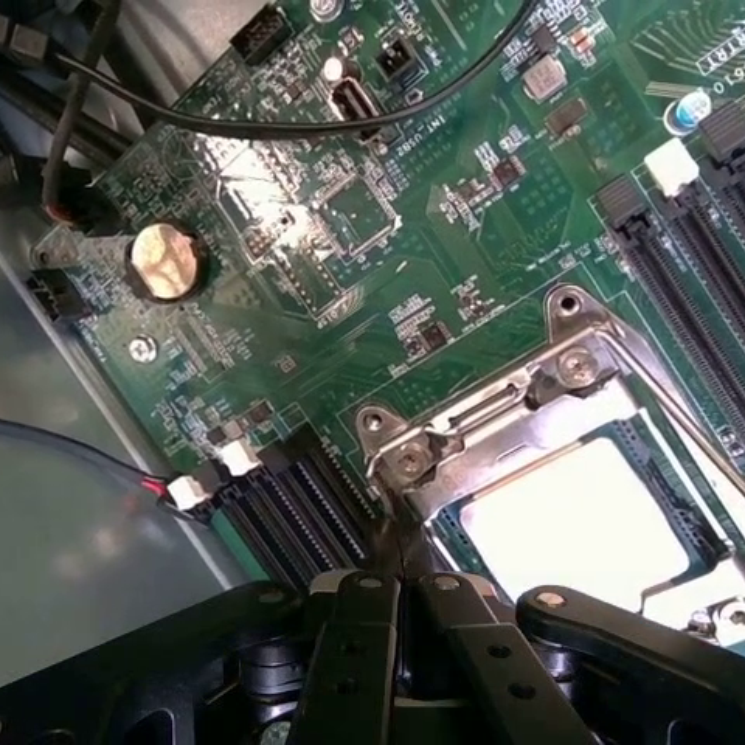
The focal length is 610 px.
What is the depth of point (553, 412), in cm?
14.1
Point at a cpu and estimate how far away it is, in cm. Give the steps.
Position in the image: (575, 520)
Edges: (503, 586), (649, 494)
Apparent size = sqrt((649 - 503)**2 + (586 - 494)**2) = 173 px
Real size ~ 4.2 cm
Distance from the camera = focal length * real size / apparent size = 610 * 4.2 / 173 = 14.8 cm
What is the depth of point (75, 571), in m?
0.145
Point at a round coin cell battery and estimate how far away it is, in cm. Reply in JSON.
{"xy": [166, 263], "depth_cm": 16.3}
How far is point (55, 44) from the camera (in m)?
0.122
